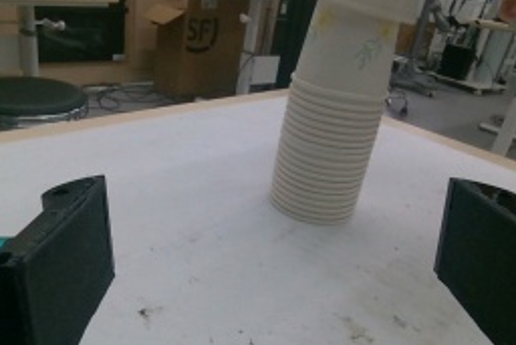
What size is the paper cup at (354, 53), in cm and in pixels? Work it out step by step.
Actual span ≈ 6.1 cm
Opposite edges: (307, 38), (391, 66)
Span in the image = √((391 − 307)² + (66 − 38)²) = 89 px
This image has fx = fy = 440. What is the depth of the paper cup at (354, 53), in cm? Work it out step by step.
Distance from the camera = focal length × actual span ÷ span in the image = 440 × 6.1 ÷ 89 = 30.2 cm
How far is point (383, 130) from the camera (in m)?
0.600
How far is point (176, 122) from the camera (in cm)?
50.1
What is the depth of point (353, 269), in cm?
29.4
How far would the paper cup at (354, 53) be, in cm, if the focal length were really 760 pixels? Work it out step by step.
Distance from the camera = focal length × actual span ÷ span in the image = 760 × 6.1 ÷ 89 = 52.1 cm
